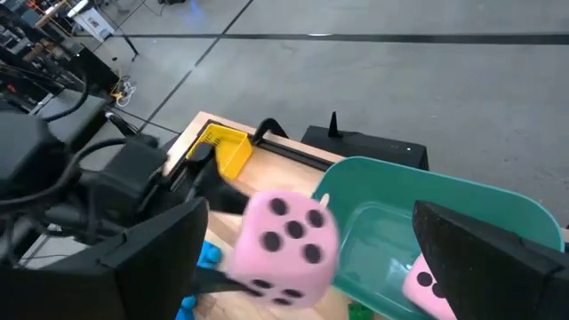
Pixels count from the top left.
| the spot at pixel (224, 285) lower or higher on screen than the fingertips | lower |
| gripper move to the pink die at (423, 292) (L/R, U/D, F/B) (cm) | right 15.6, down 21.2, forward 17.0 |
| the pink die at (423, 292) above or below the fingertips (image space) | below |
